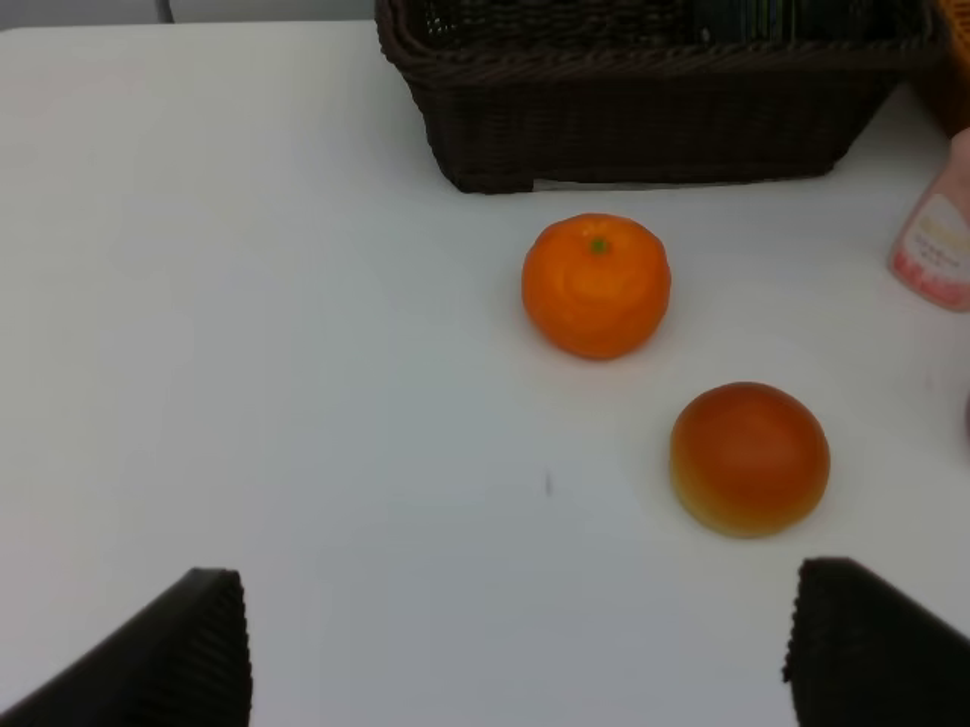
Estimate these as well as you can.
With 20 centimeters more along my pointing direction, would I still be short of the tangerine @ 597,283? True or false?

true

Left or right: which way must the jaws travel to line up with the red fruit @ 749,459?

right

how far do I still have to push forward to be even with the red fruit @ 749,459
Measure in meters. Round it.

0.21 meters

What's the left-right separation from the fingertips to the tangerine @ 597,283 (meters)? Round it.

0.05 meters to the right

